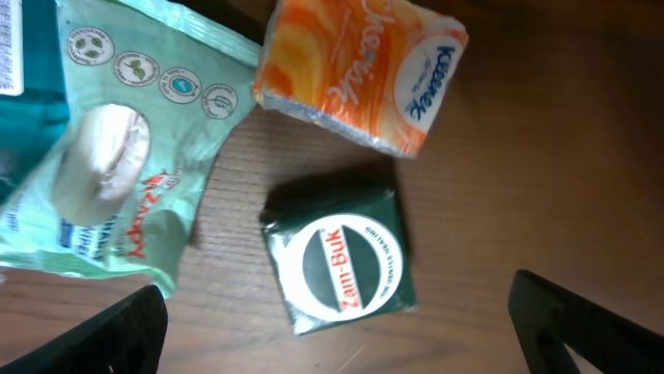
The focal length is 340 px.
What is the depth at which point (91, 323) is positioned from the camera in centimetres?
7.0

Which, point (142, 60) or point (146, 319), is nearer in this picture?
point (146, 319)

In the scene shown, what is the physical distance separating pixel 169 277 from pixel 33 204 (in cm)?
5.9

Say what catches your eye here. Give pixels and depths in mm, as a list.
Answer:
- small Zam-Buk pack (337, 255): 152 mm

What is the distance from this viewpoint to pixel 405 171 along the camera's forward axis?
16.9cm

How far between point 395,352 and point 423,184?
0.348 ft

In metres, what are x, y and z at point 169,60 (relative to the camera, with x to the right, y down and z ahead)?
(-0.059, -0.046, 0.124)

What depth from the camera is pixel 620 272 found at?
19.6cm

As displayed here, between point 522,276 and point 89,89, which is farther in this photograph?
point 89,89

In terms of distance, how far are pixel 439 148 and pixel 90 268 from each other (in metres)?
0.17

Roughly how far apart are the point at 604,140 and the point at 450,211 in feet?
0.28

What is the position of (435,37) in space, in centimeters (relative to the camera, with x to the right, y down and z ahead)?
(3.9, -5.5, 12.4)

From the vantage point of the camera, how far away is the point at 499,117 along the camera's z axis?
16.4 centimetres

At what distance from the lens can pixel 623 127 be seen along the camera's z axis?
170 mm

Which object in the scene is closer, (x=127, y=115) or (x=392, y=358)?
(x=127, y=115)

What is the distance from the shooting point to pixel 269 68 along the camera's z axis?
0.12 metres

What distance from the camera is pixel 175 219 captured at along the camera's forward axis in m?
0.15

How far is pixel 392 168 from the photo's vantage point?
0.553ft
